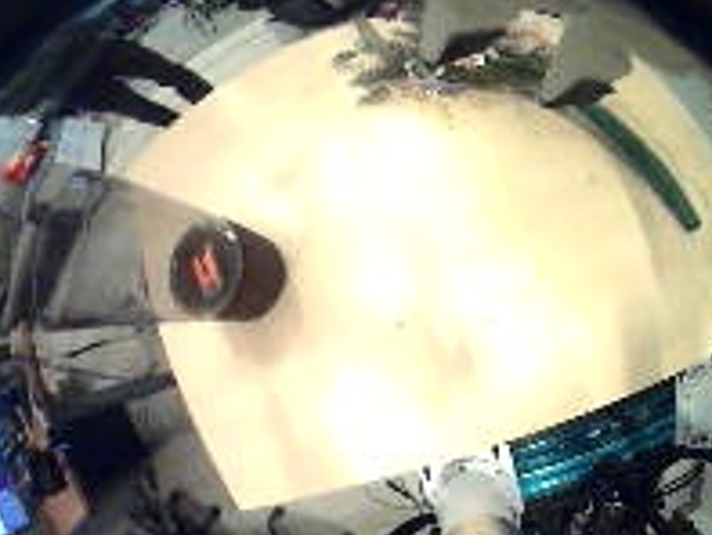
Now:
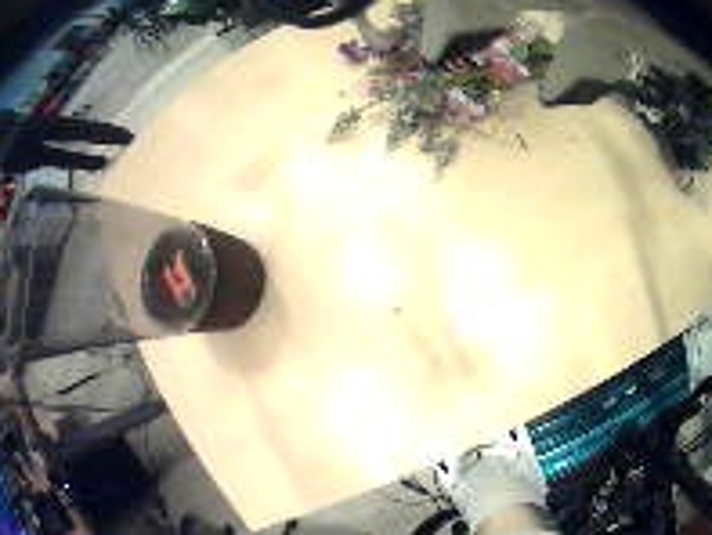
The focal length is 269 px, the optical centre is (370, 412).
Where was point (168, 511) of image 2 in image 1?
[157, 483]
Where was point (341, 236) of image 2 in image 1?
[360, 249]
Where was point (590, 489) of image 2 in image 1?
[568, 515]
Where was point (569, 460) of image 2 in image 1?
[548, 484]
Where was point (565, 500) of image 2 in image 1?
[541, 523]
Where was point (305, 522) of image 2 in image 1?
[291, 511]
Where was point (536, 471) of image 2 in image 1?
[513, 490]
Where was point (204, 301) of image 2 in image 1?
[227, 294]
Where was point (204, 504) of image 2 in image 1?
[194, 481]
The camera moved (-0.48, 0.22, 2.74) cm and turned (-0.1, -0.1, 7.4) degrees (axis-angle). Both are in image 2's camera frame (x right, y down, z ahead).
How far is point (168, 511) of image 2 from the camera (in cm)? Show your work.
Same point in image 1: (157, 483)
Lens distortion: too large to triangulate
Estimated depth: about 149.7 cm
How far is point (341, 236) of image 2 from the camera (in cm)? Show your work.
Same point in image 1: (360, 249)
Lens distortion: too large to triangulate
Estimated depth: about 26.6 cm
